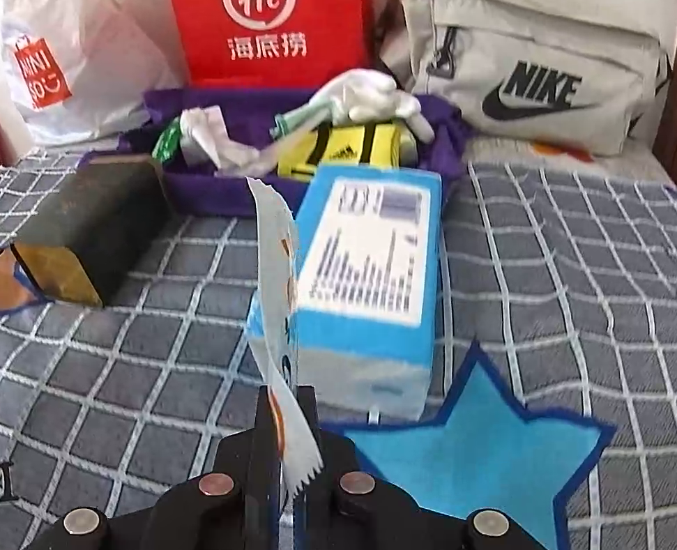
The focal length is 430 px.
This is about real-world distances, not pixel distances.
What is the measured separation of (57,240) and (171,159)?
16.8 centimetres

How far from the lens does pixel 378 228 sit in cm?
24.8

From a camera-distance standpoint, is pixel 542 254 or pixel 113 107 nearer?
pixel 542 254

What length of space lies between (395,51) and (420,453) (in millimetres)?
434

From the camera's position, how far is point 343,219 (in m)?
0.25

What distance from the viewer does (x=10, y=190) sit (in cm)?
41.8

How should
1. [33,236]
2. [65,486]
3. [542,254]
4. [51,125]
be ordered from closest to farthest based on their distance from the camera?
[65,486] < [33,236] < [542,254] < [51,125]

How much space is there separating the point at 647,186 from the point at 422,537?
0.49 meters

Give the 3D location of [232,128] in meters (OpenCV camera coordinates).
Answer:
(-0.120, -0.172, 0.471)

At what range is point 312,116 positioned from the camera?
0.39 metres

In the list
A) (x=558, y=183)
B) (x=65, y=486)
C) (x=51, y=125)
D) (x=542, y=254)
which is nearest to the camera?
(x=65, y=486)

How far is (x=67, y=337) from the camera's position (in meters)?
0.26

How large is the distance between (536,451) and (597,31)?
0.46 metres

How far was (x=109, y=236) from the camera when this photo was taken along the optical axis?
0.915ft

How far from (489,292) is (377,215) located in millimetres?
99

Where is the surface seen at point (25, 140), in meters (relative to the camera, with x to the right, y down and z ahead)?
(-0.651, -0.297, 0.700)

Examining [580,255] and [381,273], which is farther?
[580,255]

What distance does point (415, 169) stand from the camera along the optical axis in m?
0.40

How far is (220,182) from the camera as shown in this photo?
33.6 centimetres

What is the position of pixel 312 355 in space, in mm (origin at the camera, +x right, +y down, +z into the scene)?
(-12, 37, 198)

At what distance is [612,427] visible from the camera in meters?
0.20

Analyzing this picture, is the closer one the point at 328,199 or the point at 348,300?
the point at 348,300

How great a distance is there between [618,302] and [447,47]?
1.053 feet
